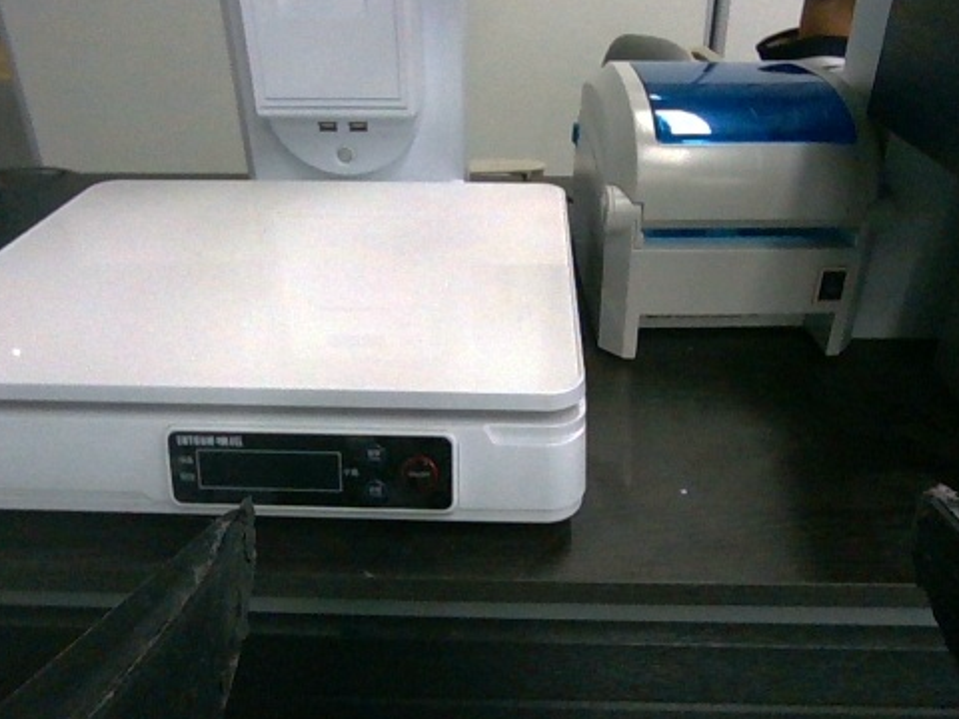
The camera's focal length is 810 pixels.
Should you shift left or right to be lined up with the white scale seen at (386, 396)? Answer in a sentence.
The side of the gripper that the white scale seen at (386, 396) is on is the left.
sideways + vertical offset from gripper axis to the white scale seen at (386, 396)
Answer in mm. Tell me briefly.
Go 63 mm to the left and 129 mm down.
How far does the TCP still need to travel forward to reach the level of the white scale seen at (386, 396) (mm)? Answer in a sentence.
For the fingertips to be even with the white scale seen at (386, 396), the arm must advance 225 mm.
